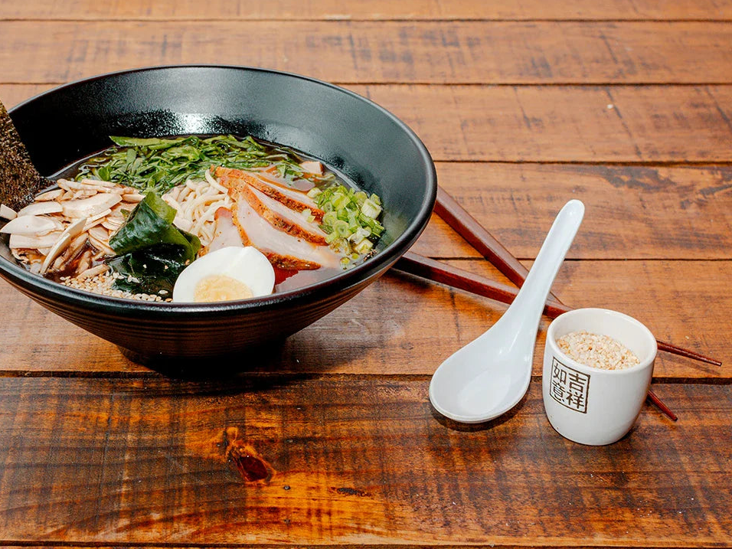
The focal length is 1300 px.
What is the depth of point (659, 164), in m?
0.73
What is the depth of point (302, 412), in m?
0.57
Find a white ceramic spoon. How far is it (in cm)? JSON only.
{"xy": [506, 340], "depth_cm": 60.0}
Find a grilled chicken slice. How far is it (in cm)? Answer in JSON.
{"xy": [269, 189], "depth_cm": 61.3}
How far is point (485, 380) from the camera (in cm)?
58.7
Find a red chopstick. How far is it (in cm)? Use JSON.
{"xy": [520, 272], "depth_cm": 63.6}
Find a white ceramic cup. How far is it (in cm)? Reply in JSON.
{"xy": [593, 387], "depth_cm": 53.9}
